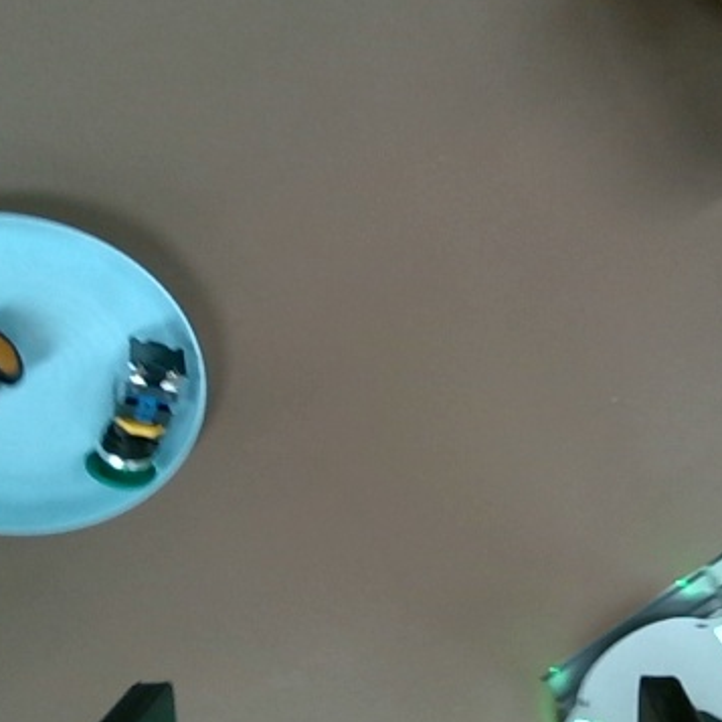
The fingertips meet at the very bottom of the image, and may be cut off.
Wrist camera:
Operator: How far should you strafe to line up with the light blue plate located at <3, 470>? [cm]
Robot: Left 25.0 cm
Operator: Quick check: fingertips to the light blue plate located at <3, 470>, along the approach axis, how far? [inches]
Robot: Approximately 10.9 in
